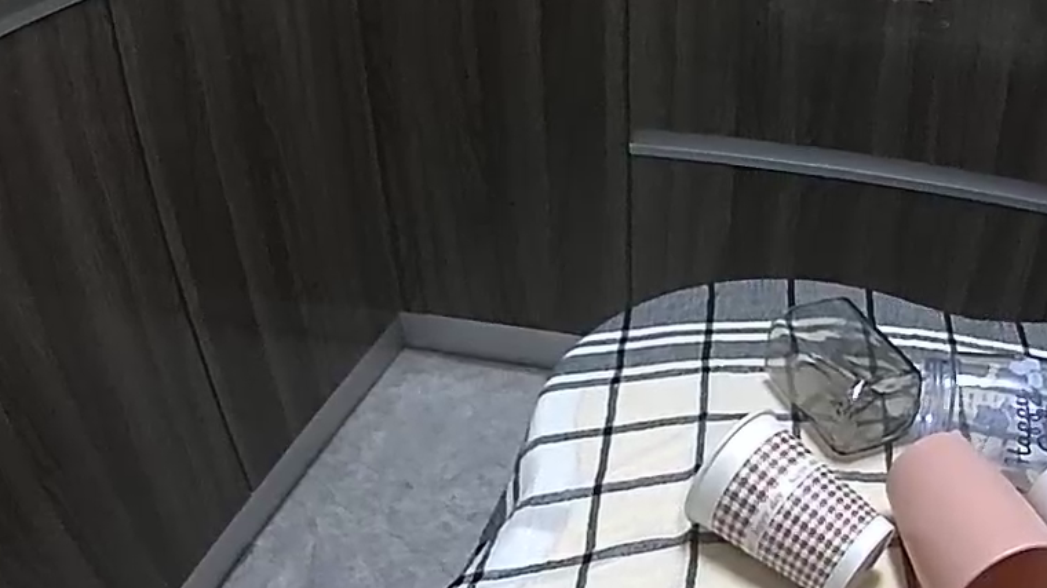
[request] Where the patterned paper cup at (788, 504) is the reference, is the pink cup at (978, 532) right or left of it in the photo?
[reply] Right.
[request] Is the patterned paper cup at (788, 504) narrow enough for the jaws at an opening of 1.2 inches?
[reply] No.
